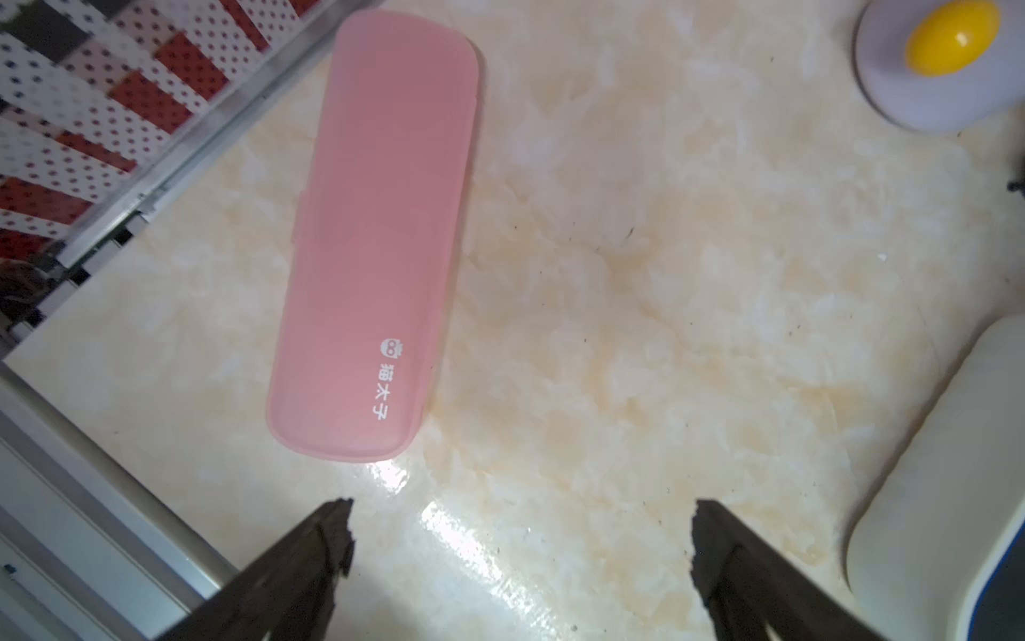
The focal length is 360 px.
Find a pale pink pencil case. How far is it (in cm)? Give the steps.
Position in the image: (379, 203)
Edge pixels: (295, 225), (452, 249)
Span in pixels = √((452 - 295)² + (249 - 225)²) = 159 px
Real span ≈ 7.7 cm
Depth = focal length × real span / span in pixels = 360 × 7.7 / 159 = 17.4 cm
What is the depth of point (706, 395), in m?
0.221
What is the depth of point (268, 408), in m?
0.175
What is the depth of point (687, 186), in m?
0.223
